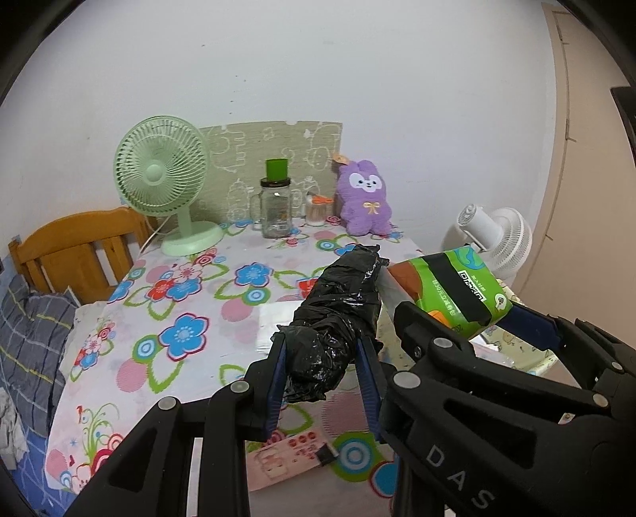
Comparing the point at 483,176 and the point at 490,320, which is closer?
the point at 490,320

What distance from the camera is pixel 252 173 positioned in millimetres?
611

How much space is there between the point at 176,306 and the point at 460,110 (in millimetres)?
956

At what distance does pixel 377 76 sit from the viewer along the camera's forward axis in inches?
19.69

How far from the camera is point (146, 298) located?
37.4cm

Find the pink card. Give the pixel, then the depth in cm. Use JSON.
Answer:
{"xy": [286, 457], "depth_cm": 18.5}

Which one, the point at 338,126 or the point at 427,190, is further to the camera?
the point at 427,190

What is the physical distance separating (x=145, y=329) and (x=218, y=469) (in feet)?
1.242

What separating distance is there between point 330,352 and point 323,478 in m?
0.177

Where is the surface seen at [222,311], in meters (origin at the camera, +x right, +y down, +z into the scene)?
(-0.155, 0.054, 0.364)

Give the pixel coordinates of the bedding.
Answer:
(28, 338)

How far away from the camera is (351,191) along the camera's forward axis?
592 millimetres

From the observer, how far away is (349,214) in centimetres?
60.0

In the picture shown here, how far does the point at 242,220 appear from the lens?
0.673 meters

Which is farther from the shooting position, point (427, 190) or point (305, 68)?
point (427, 190)

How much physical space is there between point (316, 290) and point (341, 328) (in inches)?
1.40

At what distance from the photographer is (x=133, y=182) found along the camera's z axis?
0.352m

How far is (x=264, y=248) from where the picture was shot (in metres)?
0.536

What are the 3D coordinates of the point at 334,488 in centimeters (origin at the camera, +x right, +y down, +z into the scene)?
(1.3, 19.8, 16.6)
